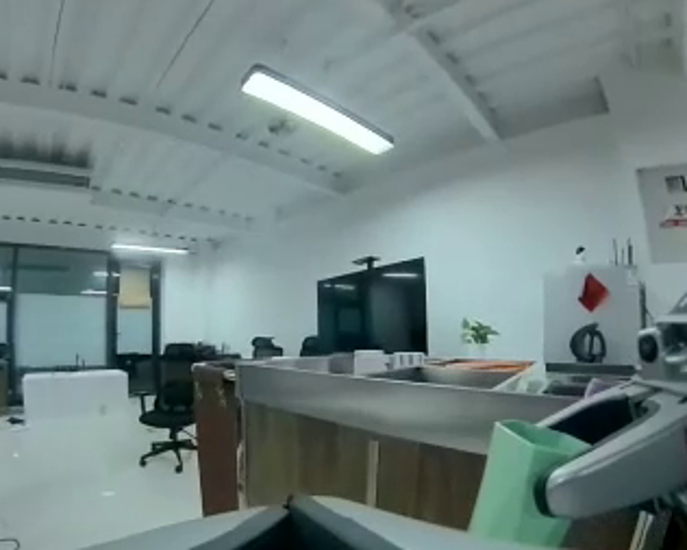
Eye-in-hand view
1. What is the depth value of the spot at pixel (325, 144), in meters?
3.068 m
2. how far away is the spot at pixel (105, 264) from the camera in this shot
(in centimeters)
401.5 cm
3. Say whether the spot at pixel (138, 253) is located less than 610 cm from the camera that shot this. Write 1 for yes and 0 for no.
1
